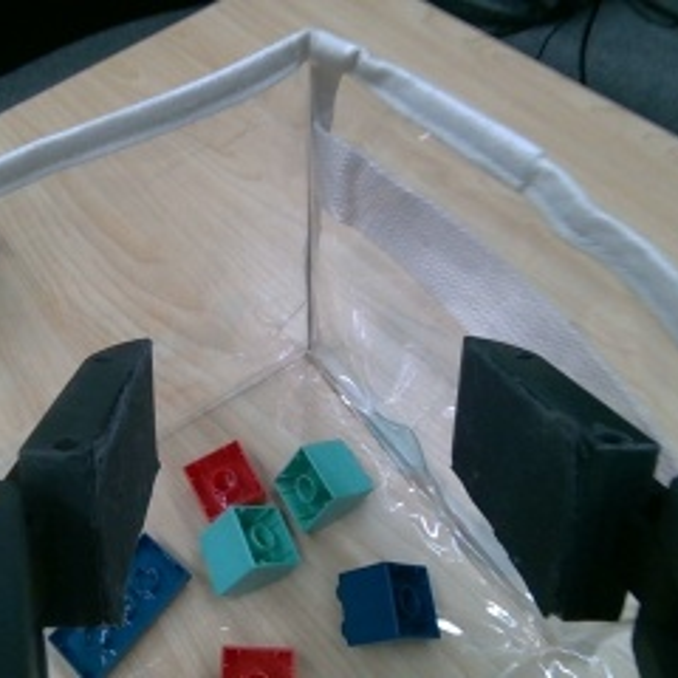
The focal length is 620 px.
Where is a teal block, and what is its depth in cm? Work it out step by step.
Location: (247, 543)
Opposite edges: (203, 561), (289, 532)
Apparent size = sqrt((289 - 203)**2 + (561 - 532)**2) = 91 px
Real size ~ 4.3 cm
Distance = focal length * real size / apparent size = 620 * 4.3 / 91 = 29.3 cm
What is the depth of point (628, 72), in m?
1.440
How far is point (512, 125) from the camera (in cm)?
45.0
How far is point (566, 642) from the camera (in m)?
0.268
